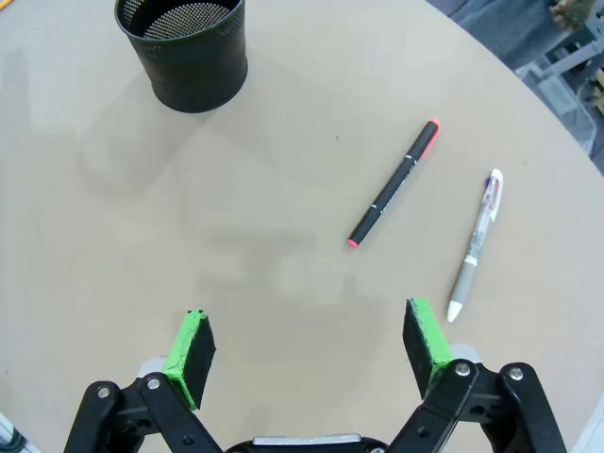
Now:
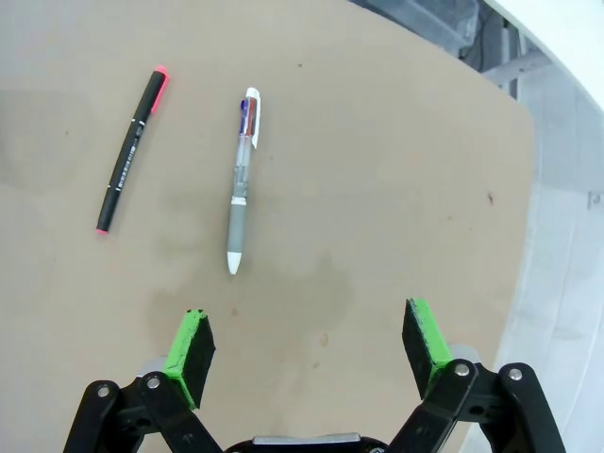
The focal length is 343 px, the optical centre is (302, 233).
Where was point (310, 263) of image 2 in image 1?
[498, 330]
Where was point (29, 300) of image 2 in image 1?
[238, 280]
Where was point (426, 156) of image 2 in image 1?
[584, 267]
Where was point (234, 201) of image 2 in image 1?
[469, 259]
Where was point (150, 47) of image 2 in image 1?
[426, 96]
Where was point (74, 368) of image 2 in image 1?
[258, 365]
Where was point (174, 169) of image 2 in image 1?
[429, 213]
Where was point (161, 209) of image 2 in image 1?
[410, 245]
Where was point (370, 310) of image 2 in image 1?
hidden
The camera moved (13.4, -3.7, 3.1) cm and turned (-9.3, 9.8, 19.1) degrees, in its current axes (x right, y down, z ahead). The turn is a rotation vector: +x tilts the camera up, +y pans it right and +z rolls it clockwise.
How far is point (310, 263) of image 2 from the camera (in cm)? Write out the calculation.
Same point in image 1: (498, 330)
Lens distortion: too large to triangulate
Estimated depth: about 26.9 cm
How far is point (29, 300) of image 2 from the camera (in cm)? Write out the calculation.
Same point in image 1: (238, 280)
Lens distortion: too large to triangulate
Estimated depth: about 20.3 cm
